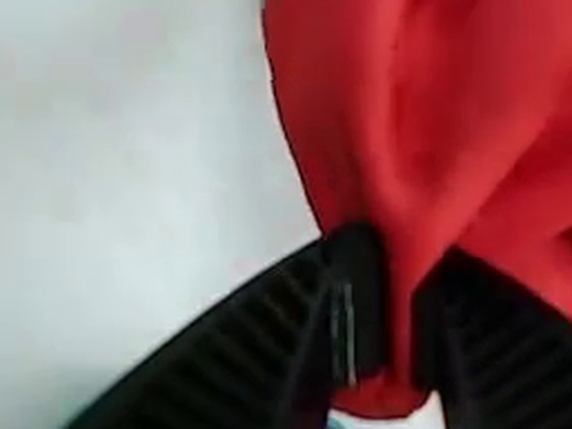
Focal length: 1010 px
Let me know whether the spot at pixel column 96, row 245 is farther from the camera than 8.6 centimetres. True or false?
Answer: true
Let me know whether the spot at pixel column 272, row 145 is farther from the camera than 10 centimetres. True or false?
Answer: true
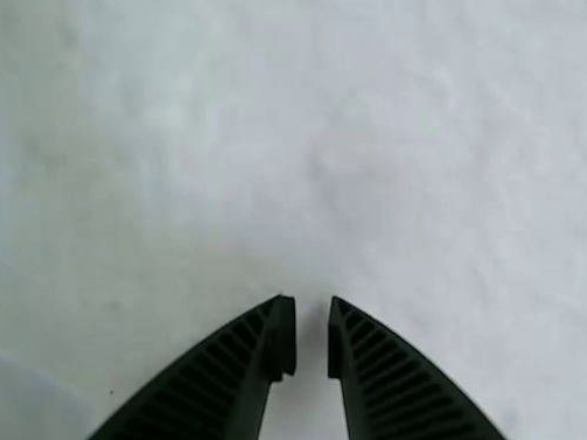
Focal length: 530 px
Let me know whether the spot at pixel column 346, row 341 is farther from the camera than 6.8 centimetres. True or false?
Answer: true
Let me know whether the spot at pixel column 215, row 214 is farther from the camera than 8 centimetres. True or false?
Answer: true
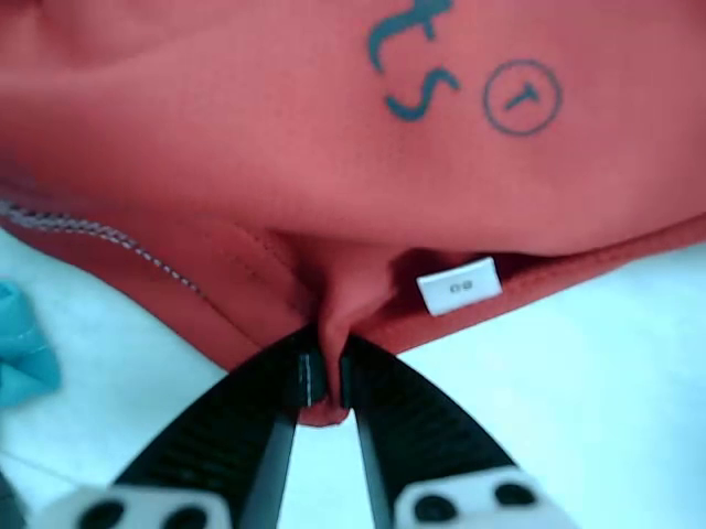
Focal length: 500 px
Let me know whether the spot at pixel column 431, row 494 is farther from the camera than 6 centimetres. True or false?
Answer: true
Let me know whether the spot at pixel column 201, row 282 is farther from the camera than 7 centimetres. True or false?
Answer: true
